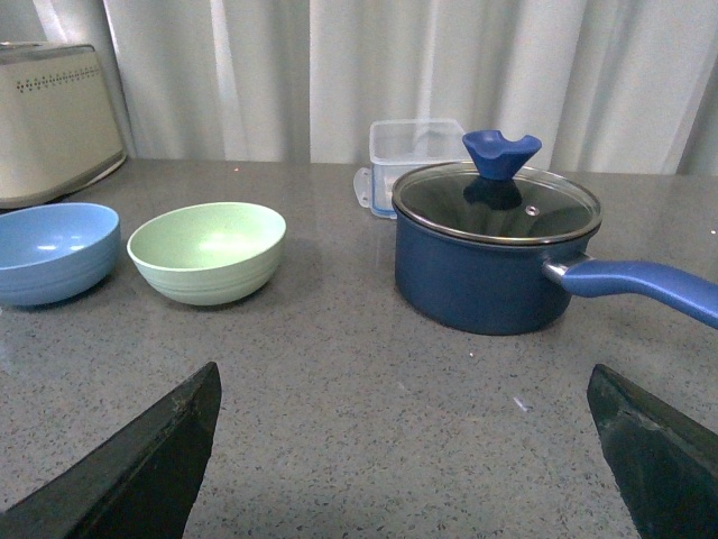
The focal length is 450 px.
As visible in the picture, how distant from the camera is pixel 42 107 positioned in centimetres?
54.6

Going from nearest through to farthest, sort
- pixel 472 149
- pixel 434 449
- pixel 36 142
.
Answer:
pixel 434 449 → pixel 472 149 → pixel 36 142

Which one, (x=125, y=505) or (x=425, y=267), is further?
(x=425, y=267)

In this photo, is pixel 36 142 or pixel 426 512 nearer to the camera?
pixel 426 512

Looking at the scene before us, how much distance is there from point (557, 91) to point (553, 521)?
1.987ft

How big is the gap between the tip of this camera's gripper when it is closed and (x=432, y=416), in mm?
194

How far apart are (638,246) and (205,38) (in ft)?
2.105

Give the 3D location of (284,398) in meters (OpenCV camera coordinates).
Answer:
(-0.049, 0.081, 0.293)

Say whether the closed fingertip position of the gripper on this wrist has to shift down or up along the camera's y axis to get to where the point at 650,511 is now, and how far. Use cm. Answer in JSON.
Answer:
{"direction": "down", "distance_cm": 2.1}

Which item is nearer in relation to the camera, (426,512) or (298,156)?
(426,512)

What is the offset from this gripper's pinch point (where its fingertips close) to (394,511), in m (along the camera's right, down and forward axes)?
(0.010, 0.098, 0.127)

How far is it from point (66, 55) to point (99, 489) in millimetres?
714

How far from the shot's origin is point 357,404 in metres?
0.288

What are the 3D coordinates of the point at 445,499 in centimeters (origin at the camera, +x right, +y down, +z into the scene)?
(4.5, 11.7, 23.2)

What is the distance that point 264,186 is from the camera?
647mm

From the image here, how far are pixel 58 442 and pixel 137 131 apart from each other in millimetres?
609

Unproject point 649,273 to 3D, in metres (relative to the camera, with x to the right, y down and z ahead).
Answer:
(0.167, -0.001, 0.256)

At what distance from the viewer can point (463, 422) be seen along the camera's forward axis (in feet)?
0.902

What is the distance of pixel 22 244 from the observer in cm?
42.2

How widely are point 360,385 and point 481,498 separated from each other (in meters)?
0.103

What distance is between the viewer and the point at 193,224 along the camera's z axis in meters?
0.430

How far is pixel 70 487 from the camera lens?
0.063 m

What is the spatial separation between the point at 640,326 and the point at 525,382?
131 mm

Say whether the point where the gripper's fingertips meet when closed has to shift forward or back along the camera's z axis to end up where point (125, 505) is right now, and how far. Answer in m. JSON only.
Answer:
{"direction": "back", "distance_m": 0.034}

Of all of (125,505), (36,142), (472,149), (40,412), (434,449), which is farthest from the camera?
(36,142)

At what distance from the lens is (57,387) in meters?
0.302

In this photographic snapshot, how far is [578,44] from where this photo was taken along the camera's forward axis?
0.625 metres
